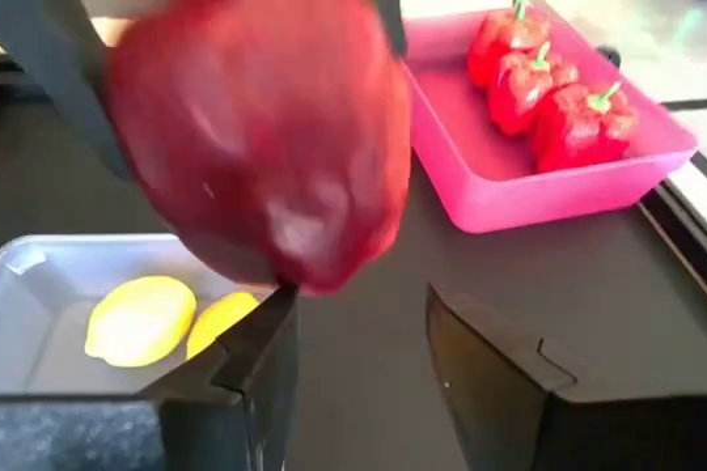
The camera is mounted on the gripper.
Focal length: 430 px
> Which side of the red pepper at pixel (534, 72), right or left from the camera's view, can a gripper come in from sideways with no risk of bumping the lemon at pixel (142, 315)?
Right
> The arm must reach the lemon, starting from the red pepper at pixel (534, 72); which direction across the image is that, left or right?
Left
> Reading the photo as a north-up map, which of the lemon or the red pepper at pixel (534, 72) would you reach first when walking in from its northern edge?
The red pepper
